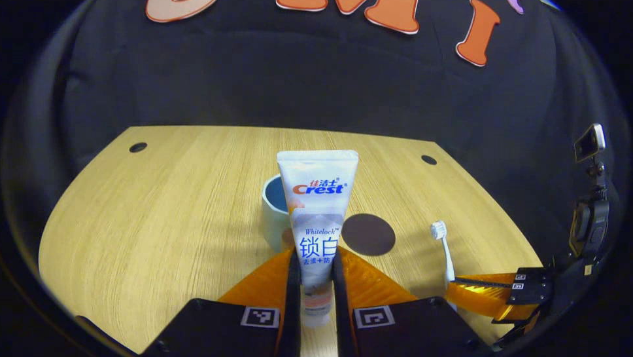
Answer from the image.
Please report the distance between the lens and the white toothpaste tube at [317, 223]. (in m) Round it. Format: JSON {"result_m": 0.11}
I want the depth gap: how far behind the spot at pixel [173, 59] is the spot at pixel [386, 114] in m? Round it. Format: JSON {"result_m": 0.23}
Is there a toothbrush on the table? Yes, on the right.
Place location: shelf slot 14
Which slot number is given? The slot number given is 14.
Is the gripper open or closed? The gripper is closed around a tube.
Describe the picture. A gripper with orange and black fingers holds up a tube over a light wooden table, with a cup, a dark round disc and a brush nearby and a dark cloth behind.
